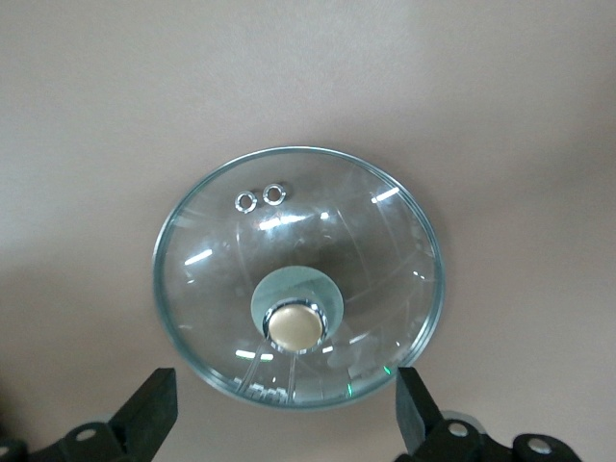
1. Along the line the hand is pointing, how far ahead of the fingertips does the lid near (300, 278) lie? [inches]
4.6 inches.
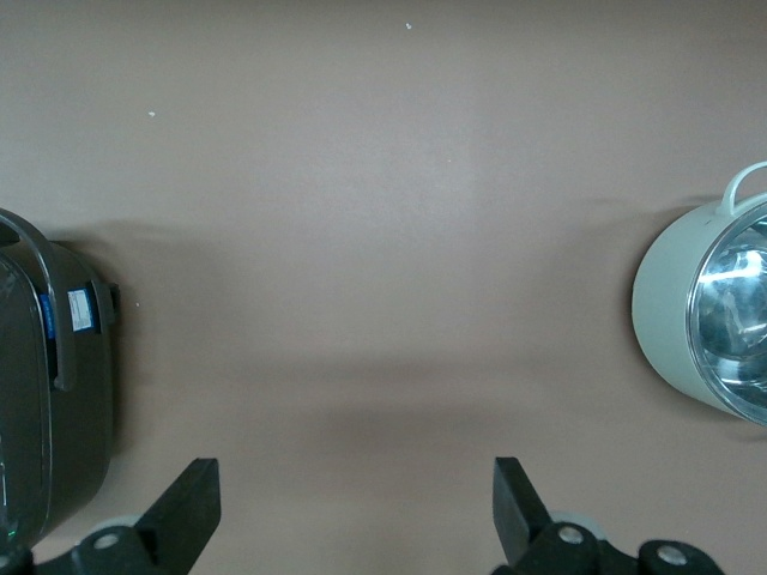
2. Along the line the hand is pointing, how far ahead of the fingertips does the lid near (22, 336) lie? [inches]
11.2 inches.
